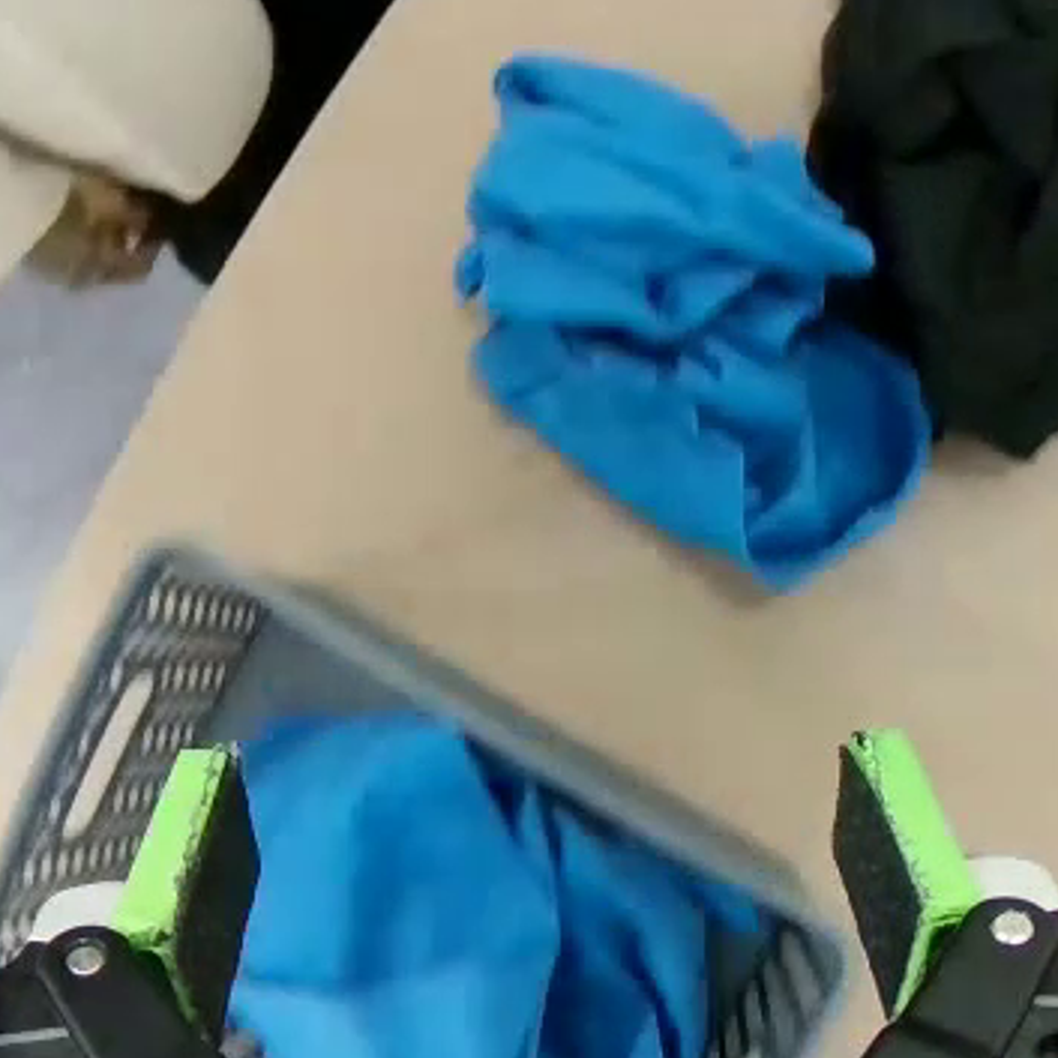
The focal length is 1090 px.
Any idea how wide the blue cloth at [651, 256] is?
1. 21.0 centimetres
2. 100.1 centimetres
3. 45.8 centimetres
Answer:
1
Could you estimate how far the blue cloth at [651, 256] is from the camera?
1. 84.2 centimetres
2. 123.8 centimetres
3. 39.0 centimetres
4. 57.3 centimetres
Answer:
3
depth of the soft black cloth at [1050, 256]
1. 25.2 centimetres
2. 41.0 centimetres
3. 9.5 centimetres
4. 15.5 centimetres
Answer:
2
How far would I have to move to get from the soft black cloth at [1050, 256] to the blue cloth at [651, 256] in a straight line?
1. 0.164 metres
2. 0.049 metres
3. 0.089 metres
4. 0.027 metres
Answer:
1
